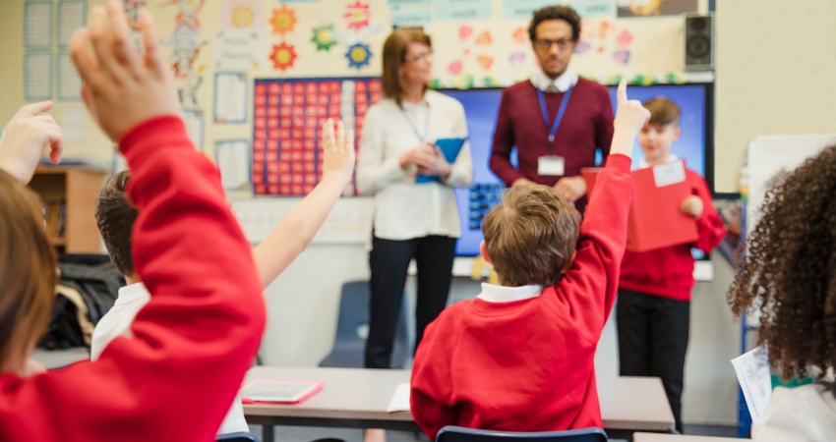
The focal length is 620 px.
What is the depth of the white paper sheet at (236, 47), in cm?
392.2
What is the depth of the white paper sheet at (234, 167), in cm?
392.0
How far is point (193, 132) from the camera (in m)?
3.977
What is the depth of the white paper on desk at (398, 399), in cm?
156.8
